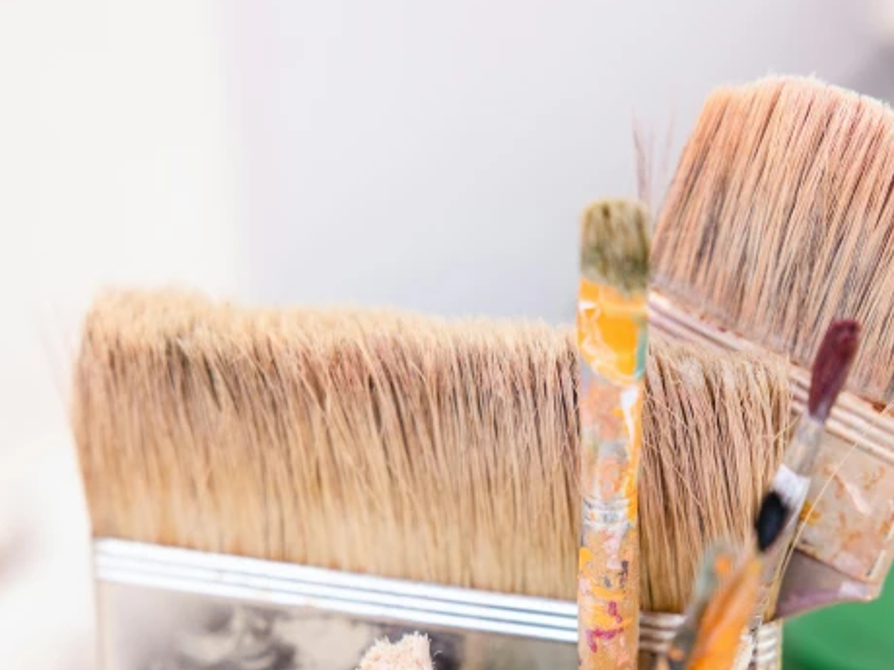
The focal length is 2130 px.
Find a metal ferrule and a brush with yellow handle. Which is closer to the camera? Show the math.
Metal ferrule: at (323, 637), depth ≈ 44.2 cm
Brush with yellow handle: at (607, 474), depth ≈ 38.1 cm
Comparison: 38.1 < 44.2
Closer: brush with yellow handle
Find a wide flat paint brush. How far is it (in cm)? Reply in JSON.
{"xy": [378, 536], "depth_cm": 43.6}
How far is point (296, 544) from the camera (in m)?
0.44
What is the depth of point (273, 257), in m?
0.68
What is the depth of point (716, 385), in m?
0.40
